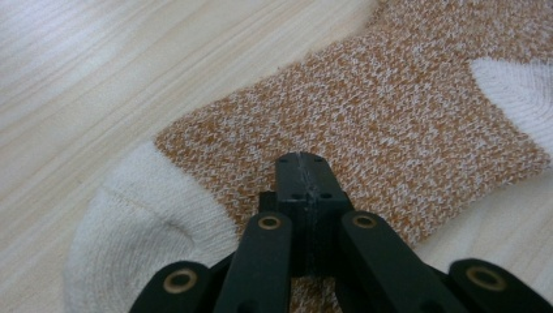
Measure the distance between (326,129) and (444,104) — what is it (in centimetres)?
5.8

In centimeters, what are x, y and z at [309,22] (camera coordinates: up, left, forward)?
(7.7, -1.9, 16.2)

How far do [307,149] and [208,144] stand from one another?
0.041 m

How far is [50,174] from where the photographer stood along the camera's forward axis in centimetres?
12.8

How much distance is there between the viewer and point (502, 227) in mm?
123

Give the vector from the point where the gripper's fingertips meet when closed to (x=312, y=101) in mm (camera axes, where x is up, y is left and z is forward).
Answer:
(33, -7, 15)

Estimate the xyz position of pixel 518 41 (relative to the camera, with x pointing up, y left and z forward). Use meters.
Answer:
(0.062, -0.129, 0.149)

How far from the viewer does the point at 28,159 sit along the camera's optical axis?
130 millimetres

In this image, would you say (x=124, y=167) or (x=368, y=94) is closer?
(x=124, y=167)

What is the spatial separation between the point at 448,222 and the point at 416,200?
0.044 feet

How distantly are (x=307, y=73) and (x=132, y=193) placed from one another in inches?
3.62

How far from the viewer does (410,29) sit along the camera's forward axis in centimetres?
15.1

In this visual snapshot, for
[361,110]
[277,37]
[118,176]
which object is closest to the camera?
[118,176]

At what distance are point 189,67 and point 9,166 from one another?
0.095 meters

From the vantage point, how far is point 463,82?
138 millimetres

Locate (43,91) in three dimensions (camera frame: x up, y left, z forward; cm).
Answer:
(3.3, 11.9, 14.3)

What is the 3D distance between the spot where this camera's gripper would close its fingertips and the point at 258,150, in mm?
20

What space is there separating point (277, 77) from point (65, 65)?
11.4 centimetres

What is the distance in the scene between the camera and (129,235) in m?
0.096

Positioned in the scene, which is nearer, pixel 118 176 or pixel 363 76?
pixel 118 176

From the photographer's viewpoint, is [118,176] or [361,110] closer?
[118,176]

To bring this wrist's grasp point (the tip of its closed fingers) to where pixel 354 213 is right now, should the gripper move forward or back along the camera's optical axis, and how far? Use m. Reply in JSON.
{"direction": "back", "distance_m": 0.037}

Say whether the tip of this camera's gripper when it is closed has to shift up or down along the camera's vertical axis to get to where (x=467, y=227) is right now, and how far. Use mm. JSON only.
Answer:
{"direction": "down", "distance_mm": 19}

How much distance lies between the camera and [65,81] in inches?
5.73

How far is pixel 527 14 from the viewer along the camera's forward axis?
0.159 metres

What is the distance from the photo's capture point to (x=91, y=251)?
0.093m

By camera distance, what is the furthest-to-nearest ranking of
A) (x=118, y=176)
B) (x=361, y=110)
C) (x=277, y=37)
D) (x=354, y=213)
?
1. (x=277, y=37)
2. (x=361, y=110)
3. (x=118, y=176)
4. (x=354, y=213)
